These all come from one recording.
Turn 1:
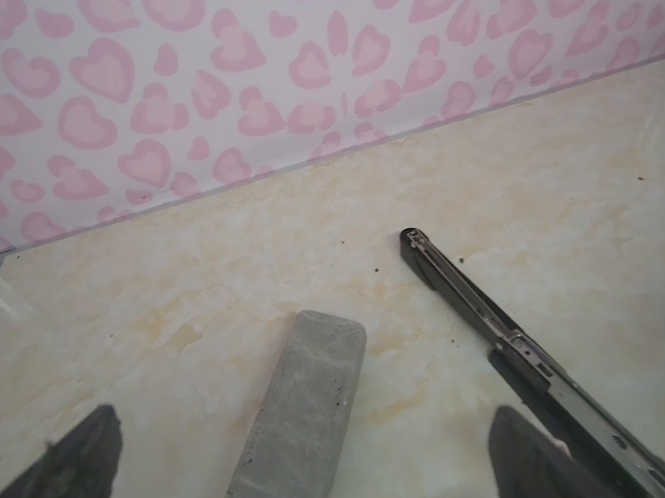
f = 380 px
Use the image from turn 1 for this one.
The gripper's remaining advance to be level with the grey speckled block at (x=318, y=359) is 17.5cm.
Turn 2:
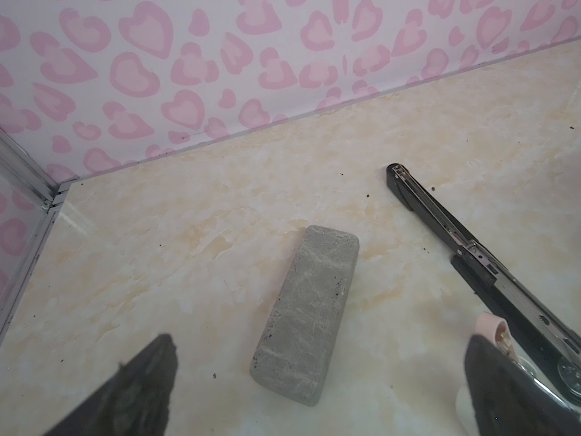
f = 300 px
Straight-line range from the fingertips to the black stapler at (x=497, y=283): 27.8cm.
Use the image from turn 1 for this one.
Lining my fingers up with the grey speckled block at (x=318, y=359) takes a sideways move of 1.8cm right.
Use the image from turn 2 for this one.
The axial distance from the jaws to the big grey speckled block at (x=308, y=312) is 14.9cm.
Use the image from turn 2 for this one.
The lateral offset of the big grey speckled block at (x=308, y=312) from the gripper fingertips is 0.5cm left.
